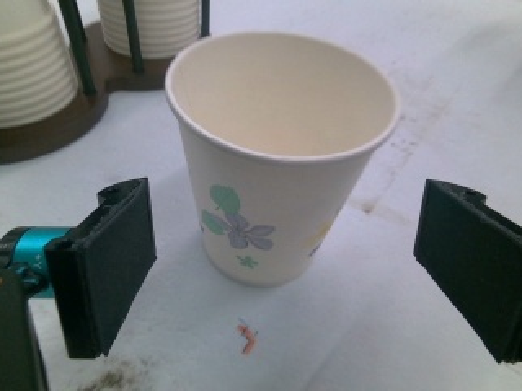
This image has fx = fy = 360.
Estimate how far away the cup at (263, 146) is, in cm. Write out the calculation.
Physical size ≈ 6.4 cm
Endpoints: (165, 85), (346, 199)
Apparent size = √((346 - 165)² + (199 - 85)²) = 214 px
Depth = focal length · physical size / apparent size = 360 · 6.4 / 214 = 10.8 cm
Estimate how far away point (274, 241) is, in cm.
12.0
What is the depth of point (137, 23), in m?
0.232
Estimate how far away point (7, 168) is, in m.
0.185
